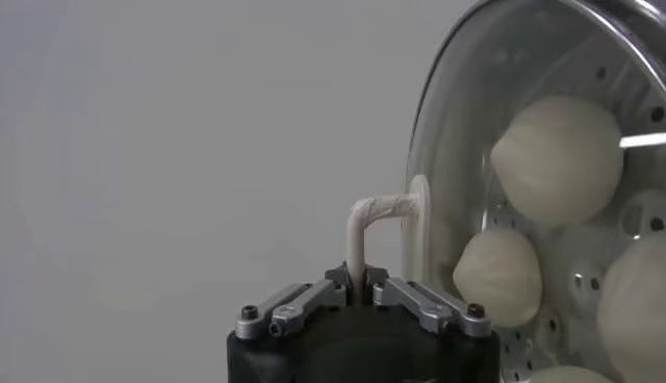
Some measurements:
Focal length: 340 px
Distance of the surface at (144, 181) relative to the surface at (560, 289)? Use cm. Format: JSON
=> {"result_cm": 51.2}
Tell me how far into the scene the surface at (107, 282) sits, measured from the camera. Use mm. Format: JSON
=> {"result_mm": 494}
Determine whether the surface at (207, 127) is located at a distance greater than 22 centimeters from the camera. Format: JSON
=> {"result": true}
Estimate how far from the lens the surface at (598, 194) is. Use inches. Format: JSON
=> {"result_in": 7.2}
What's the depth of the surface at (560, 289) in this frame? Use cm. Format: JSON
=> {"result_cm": 22.5}
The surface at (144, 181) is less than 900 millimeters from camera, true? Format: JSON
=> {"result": true}
